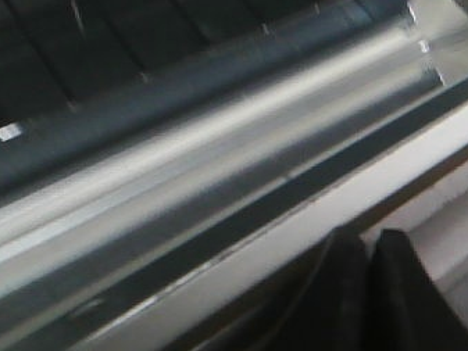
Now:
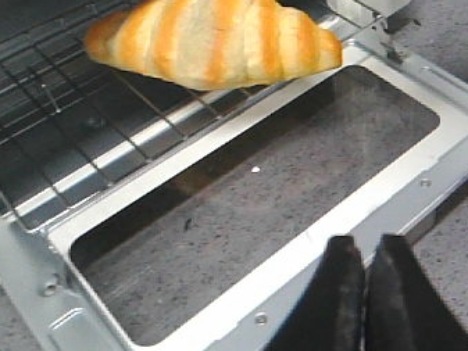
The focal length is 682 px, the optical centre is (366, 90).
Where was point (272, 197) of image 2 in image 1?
hidden
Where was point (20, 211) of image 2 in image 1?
out of view
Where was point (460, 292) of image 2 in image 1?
out of view
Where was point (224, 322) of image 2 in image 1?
out of view
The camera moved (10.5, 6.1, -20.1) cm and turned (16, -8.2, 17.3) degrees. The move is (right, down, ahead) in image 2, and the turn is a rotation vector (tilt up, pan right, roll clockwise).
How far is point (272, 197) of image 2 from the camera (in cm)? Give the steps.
Same point in image 1: hidden, so can't triangulate
Depth by eye ≈ 42.7 cm
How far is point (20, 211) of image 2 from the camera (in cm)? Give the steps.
Same point in image 1: out of view, so can't triangulate
Depth by eye ≈ 38.1 cm
